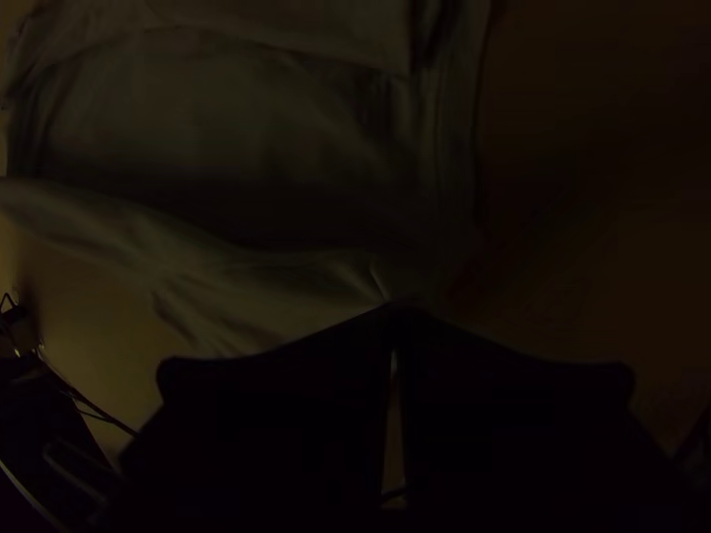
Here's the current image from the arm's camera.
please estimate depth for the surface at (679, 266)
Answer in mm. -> About 154 millimeters.
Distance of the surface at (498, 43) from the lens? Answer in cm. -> Maybe 14.0 centimeters.
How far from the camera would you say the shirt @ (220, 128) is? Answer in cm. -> About 18.7 centimeters from the camera.
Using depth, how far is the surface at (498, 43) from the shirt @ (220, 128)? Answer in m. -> I get 0.170 meters.
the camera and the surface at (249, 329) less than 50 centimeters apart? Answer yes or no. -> Yes.
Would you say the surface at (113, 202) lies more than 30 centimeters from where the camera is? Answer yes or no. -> No.
